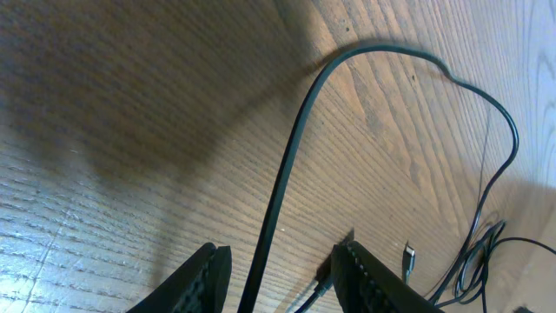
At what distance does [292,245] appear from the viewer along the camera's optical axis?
0.17 meters

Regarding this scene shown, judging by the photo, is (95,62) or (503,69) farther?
(503,69)

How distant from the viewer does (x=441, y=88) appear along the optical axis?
228 millimetres

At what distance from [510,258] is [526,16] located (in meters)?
0.56

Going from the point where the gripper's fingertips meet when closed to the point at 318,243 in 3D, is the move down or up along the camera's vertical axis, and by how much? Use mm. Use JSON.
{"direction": "down", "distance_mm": 24}

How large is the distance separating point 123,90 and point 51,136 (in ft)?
0.09

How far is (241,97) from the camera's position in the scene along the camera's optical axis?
0.12 m

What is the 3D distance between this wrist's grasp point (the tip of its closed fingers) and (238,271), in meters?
0.07

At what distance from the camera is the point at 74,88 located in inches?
3.51

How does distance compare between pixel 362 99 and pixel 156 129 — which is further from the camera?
pixel 362 99

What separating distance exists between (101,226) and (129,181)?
2.0cm

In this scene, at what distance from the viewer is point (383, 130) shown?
19.6cm

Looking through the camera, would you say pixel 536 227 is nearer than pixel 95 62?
No

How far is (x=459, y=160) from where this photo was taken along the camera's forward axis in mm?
291

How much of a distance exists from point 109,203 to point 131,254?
0.03 metres

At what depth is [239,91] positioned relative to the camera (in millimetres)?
123

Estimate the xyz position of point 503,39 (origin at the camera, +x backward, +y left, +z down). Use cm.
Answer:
(-27.1, -21.8, -11.4)

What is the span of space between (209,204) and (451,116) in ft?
0.75

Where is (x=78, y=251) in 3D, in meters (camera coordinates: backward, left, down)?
(-0.103, 0.075, 0.035)

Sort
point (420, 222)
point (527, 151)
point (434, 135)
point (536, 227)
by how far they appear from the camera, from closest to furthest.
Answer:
point (434, 135), point (420, 222), point (527, 151), point (536, 227)

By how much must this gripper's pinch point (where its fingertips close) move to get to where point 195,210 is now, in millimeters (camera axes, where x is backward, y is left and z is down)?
(-32, 37, -9)

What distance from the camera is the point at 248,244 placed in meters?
0.15

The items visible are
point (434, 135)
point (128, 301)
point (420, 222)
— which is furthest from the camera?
point (420, 222)

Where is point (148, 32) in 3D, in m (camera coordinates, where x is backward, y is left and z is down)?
(-0.097, 0.045, -0.043)

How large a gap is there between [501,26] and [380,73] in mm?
182

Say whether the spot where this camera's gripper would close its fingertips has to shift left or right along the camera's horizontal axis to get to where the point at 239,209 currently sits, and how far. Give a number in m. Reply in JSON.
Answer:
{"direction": "left", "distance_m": 0.019}

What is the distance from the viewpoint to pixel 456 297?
43.8cm
